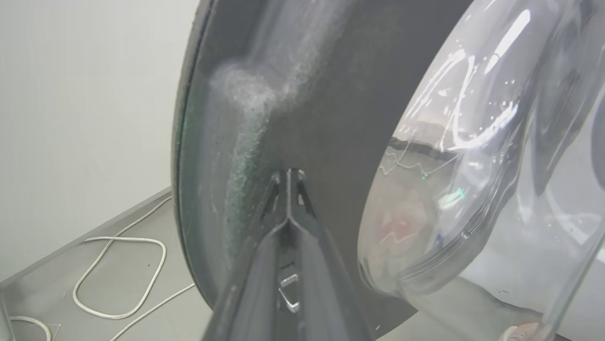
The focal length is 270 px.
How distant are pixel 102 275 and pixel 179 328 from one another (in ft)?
1.08

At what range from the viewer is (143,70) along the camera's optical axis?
71.6 cm

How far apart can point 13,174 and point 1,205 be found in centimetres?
8.5

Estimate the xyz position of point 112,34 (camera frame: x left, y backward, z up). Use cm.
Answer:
(47.0, -62.9, 33.6)

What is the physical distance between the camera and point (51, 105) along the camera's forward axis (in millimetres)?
600

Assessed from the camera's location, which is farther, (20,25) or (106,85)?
(106,85)

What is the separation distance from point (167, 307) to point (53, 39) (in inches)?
26.83

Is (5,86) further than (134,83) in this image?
No

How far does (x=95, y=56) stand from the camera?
624 mm

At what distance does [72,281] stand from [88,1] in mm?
751

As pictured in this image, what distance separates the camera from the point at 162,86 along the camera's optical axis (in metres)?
0.77

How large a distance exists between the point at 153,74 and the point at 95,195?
391mm

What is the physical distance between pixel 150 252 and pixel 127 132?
1.223ft

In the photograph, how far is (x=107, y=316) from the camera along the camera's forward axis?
660 millimetres

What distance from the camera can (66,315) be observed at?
0.67 meters

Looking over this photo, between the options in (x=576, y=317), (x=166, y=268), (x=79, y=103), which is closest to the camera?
(x=576, y=317)

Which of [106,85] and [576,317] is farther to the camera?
[106,85]

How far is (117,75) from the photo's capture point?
26.57 inches

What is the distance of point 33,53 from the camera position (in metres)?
0.53

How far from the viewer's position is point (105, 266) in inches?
31.07

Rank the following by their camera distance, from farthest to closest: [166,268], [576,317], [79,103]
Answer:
[166,268] → [79,103] → [576,317]

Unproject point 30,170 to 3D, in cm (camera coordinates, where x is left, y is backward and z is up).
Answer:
(66.5, -61.7, 0.0)

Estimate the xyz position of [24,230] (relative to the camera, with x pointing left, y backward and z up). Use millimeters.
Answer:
(724, -658, -157)
